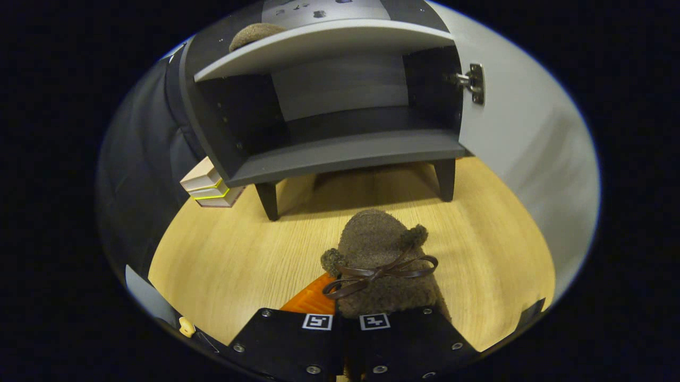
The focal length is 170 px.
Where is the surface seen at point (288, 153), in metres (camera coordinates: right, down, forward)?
(-0.078, -0.070, 0.222)

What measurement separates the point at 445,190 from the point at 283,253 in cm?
26.7

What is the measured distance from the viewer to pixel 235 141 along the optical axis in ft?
0.677

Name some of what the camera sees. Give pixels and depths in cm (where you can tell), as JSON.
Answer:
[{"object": "brown fuzzy shoe", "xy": [379, 260]}, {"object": "wooden floor", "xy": [239, 254], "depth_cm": 23.3}, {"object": "grey shoe cabinet", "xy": [345, 151], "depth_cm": 19.8}, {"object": "hinge", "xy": [475, 82]}]

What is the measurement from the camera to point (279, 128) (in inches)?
13.35

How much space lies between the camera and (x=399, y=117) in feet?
0.899

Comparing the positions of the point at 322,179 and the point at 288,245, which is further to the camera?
the point at 322,179

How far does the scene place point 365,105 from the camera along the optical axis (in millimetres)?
356

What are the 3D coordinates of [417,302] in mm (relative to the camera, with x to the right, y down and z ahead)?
(41, 68, 76)

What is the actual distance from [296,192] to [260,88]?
0.876 feet

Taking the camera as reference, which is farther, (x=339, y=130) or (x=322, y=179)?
(x=322, y=179)

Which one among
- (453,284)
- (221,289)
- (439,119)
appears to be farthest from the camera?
(439,119)

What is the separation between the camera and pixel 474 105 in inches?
4.69

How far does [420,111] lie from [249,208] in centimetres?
42.0

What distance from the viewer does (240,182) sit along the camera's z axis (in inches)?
7.87

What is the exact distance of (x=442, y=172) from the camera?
0.747ft

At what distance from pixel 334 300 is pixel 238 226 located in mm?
275

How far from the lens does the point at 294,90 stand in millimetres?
320
